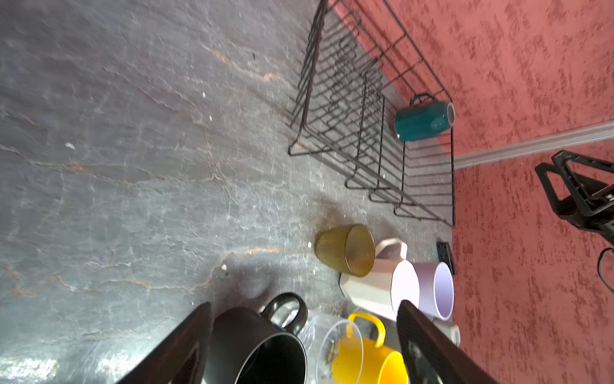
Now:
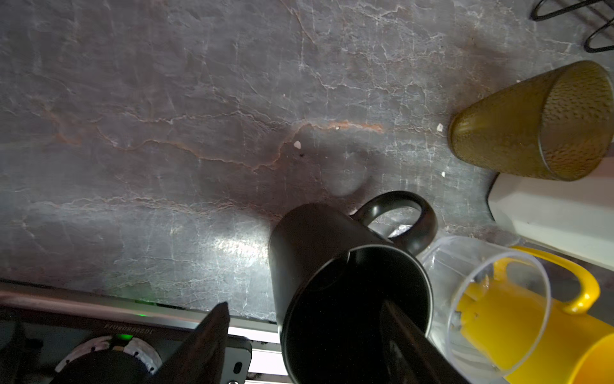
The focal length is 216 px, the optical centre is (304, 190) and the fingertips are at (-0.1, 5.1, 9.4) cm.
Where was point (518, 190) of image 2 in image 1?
[350, 279]
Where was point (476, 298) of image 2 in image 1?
[336, 352]
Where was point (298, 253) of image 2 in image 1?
[230, 351]
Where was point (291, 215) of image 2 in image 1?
[219, 321]
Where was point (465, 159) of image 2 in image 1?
[323, 262]
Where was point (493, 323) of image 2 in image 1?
[345, 366]
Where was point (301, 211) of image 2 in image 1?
[226, 316]
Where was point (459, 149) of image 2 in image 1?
[320, 257]
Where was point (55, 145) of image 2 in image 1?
[8, 299]
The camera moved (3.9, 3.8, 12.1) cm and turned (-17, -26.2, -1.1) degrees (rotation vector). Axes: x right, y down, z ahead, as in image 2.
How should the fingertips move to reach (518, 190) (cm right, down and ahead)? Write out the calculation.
Match in image 1: (350, 279)
Lens distortion: small
With the camera's turn undone = (350, 279) rotated by (17, 26.2, 1.1) degrees = (463, 223)
Disparity in x = 463 - 518 = -55 px
Pixels from centre = 463 - 304 = 159 px
Depth = (focal length * move right - pixels from centre * move ahead) / disparity = (216 * 3.9 - 159 * 12.1) / (-55) = (842.4 - 1923.9) / (-55) = -1081.5 / (-55) = 19.7 cm
Right of the camera = (x - centre x) * depth / focal length = (518 - 304) * 19.7 / 216 = 19.5 cm
Down from the camera = (y - centre y) * depth / focal length = (190 - 190) * 19.7 / 216 = 0.0 cm
From the fingertips = (right, down, depth) - fingertips = (19.5, 0.0, 19.7) - (-0.1, 5.1, 9.4) = (19.6, -5.1, 10.3) cm
Is that point where the fingertips would close? no
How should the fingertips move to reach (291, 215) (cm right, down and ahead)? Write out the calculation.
Match in image 1: (219, 321)
Lens distortion: small
With the camera's turn undone = (219, 321) rotated by (17, 26.2, 1.1) degrees = (324, 238)
Disparity in x = 324 - 291 = 33 px
Pixels from centre = 324 - 304 = 20 px
Depth = (focal length * move right - pixels from centre * move ahead) / disparity = (216 * 3.9 - 20 * 12.1) / 33 = (842.4 - 242) / 33 = 600.4 / 33 = 18.2 cm
Right of the camera ≈ -1.1 cm
Down from the camera ≈ 1.9 cm
From the fingertips = (right, down, depth) - fingertips = (-1.1, 1.9, 18.2) - (-0.1, 5.1, 9.4) = (-1.0, -3.2, 8.8) cm
Is that point where the fingertips would close? no
